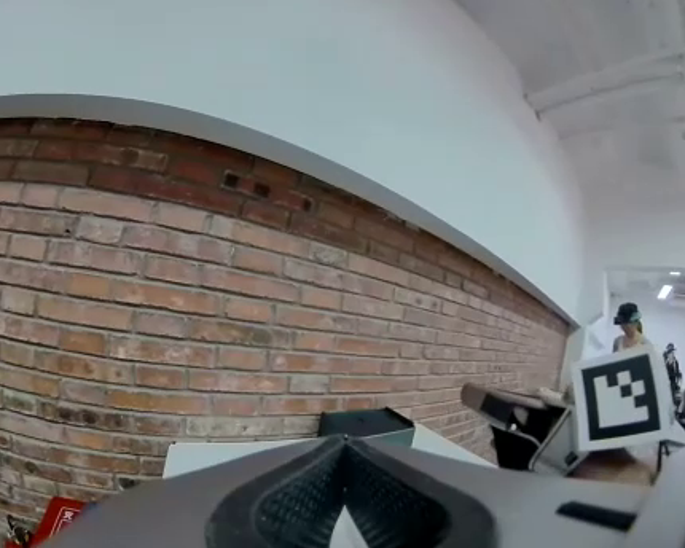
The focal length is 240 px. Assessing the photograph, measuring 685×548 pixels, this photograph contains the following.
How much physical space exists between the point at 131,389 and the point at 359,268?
659 mm

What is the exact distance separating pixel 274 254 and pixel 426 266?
0.54 metres

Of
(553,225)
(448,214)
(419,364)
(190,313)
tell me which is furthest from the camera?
(553,225)

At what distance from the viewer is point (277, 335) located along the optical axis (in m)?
0.57

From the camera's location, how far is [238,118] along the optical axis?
1.398ft

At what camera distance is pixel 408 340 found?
784 mm

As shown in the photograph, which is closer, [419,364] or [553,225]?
[419,364]

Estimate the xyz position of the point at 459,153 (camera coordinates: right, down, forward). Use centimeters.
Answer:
(40.4, -43.4, 77.7)

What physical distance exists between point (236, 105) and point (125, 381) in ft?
2.04

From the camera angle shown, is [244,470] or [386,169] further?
[386,169]

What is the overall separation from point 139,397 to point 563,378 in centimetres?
333.9

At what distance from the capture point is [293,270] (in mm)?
607

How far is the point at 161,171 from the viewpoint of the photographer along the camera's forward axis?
18.45 inches

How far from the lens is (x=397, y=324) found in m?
0.76

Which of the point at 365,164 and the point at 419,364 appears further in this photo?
the point at 419,364

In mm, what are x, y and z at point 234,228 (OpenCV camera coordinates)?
(-250, -112, 543)

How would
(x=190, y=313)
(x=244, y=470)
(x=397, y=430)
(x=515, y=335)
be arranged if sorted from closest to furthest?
(x=244, y=470) → (x=190, y=313) → (x=397, y=430) → (x=515, y=335)

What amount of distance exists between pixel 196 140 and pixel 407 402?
101.3 cm

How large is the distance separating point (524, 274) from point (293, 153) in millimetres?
1127

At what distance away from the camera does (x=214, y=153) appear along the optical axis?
1.735 feet

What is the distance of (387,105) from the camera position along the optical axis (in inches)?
24.60

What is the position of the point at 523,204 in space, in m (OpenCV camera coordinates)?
(0.902, -0.382, 1.054)

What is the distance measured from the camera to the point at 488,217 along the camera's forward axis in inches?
33.09
